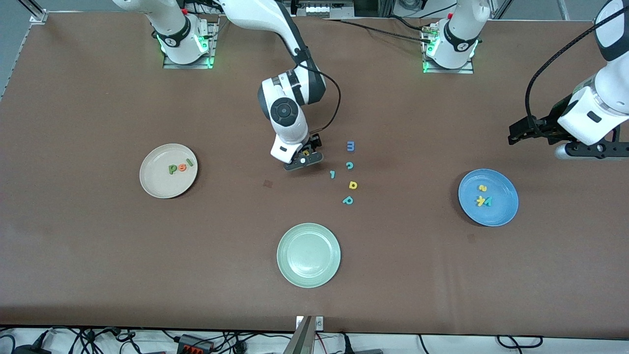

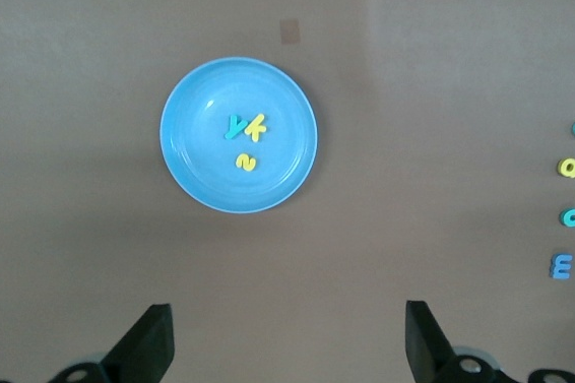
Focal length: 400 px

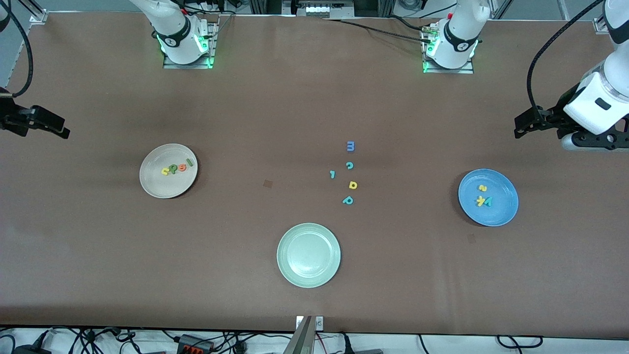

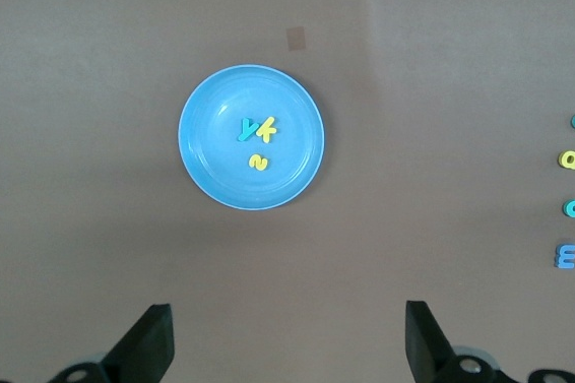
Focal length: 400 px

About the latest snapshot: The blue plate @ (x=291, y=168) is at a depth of 22 inches.
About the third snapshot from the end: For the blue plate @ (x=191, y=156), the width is 8 inches.
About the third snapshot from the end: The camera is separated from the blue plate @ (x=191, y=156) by 20 inches.
